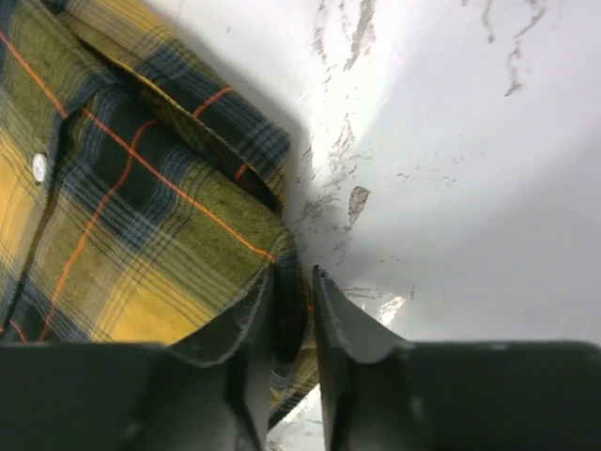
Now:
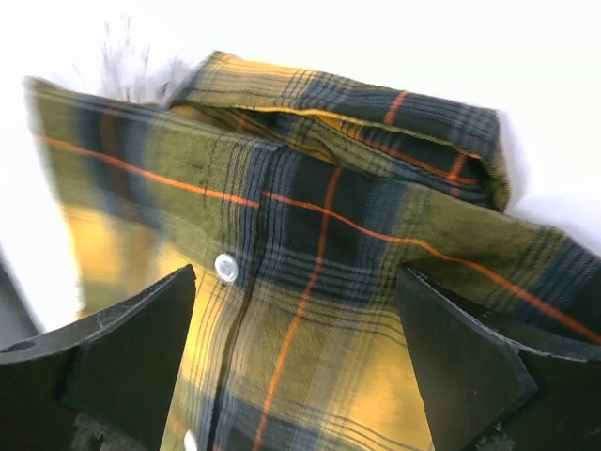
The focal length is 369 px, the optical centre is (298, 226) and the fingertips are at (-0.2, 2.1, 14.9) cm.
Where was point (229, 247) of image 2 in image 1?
[46, 149]
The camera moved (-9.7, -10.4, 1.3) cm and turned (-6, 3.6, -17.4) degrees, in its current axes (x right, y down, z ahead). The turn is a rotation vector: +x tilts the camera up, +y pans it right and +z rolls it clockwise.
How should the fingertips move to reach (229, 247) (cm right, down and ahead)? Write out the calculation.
Same point in image 1: (46, 149)
Lens distortion: small
Corrected for the turn = (46, 149) rotated by (6, -3.6, 17.4) degrees = (44, 21)
Disparity in y = 21 - 247 = -226 px
Pixels from centre = 21 - 226 = -205 px
Depth = (focal length * move down - pixels from centre * move ahead) / disparity = (369 * (-10.4) - (-205) * 1.3) / (-226) = (-3837.6 - (-266.5)) / (-226) = -3571.1 / (-226) = 15.8 cm
Right of the camera = (x - centre x) * depth / focal length = (229 - 298) * 15.8 / 369 = -3.0 cm
Down from the camera = (y - centre y) * depth / focal length = (247 - 226) * 15.8 / 369 = 0.9 cm
Offset = (right, down, depth) - fingertips = (-3.0, 0.9, 15.8) - (-0.2, 2.1, 14.9) = (-2.8, -1.2, 0.9) cm
Between the fingers? maybe
